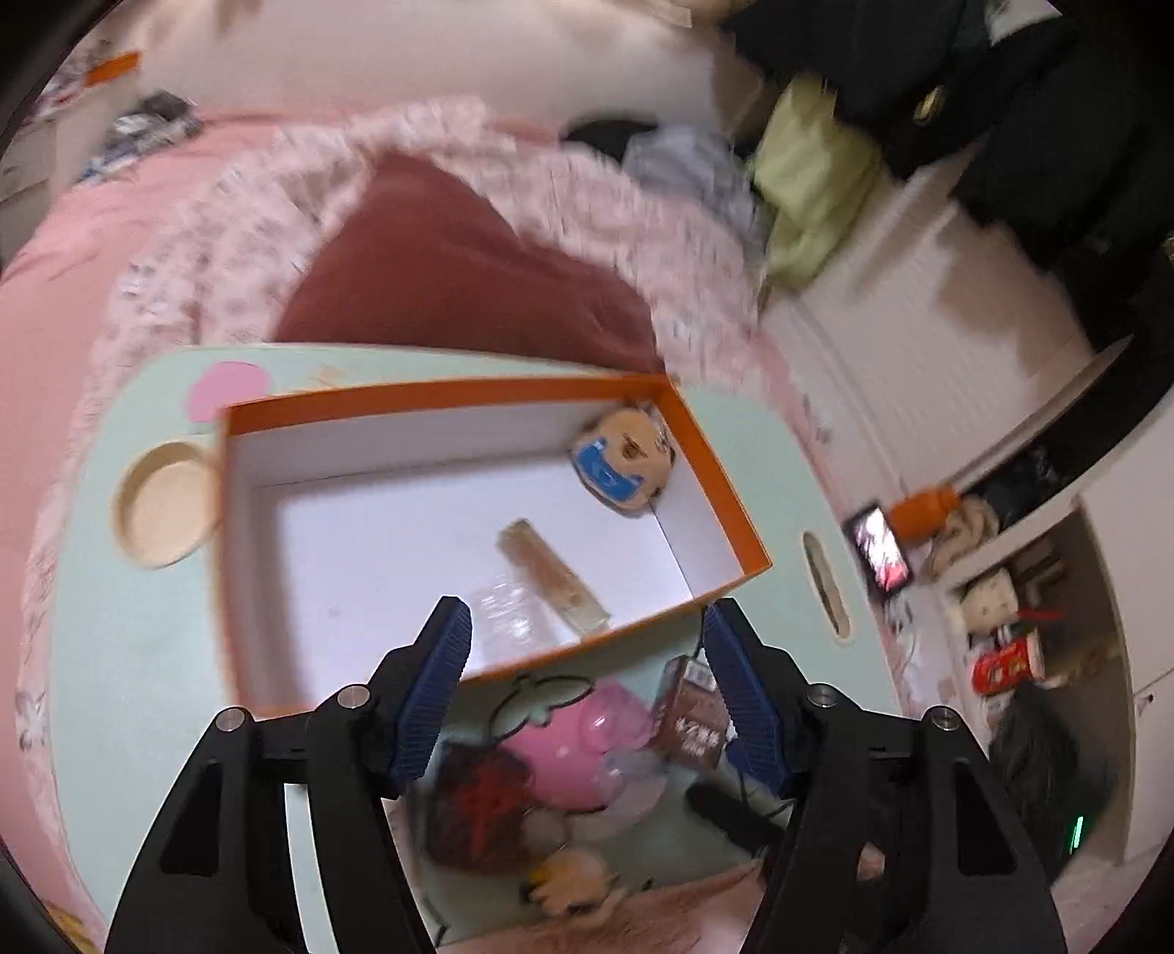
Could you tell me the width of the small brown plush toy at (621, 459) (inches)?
2 inches
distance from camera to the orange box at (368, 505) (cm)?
22 centimeters
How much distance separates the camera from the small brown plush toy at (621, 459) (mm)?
259 millimeters
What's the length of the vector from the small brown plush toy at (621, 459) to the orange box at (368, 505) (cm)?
14 centimeters
